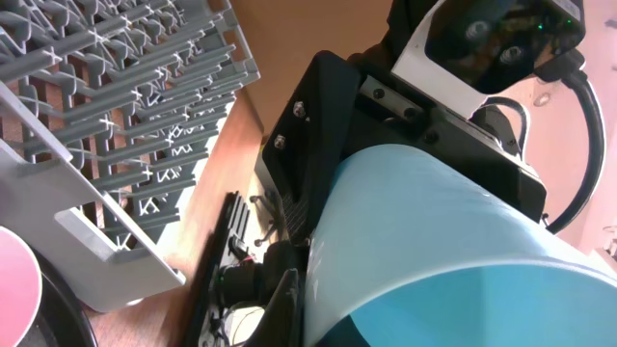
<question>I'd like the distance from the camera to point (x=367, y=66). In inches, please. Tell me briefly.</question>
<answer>The estimated depth of point (x=367, y=66) from the camera is 6.2 inches.</answer>
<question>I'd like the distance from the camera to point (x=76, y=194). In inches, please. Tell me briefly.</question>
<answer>The estimated depth of point (x=76, y=194) from the camera is 8.3 inches.</answer>
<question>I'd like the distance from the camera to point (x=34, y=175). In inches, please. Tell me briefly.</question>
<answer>The estimated depth of point (x=34, y=175) from the camera is 7.9 inches.</answer>
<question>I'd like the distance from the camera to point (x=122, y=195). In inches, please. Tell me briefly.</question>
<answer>The estimated depth of point (x=122, y=195) from the camera is 13.8 inches.</answer>
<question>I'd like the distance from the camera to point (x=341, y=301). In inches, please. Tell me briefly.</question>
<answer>The estimated depth of point (x=341, y=301) from the camera is 2.5 inches.</answer>
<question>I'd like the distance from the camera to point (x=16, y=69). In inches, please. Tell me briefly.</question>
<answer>The estimated depth of point (x=16, y=69) from the camera is 8.5 inches.</answer>
